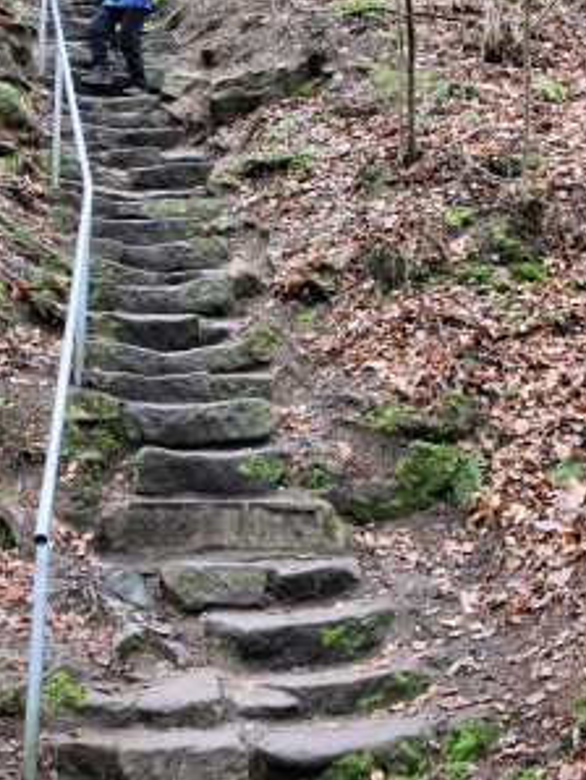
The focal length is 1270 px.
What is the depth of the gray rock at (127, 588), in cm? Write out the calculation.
Opposite edges: (106, 574), (156, 604)
Actual span: about 30.4 cm
Span in pixels = sqrt((156 - 106)^2 + (604 - 574)^2) = 58 px
Distance = focal length * actual span / span in pixels = 1270 * 30.4 / 58 = 665.7 cm
